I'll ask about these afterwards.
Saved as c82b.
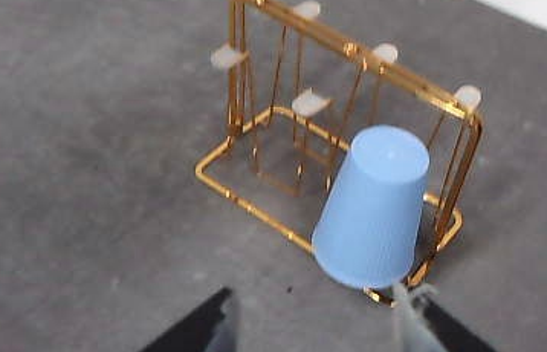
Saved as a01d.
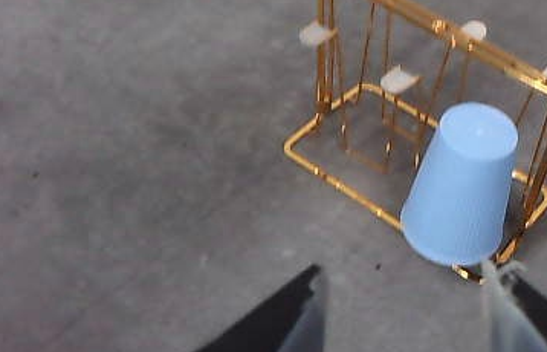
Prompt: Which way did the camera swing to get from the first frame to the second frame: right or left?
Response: Left

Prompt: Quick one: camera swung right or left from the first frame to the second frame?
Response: Left

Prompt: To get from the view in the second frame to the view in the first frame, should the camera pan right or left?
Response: Right

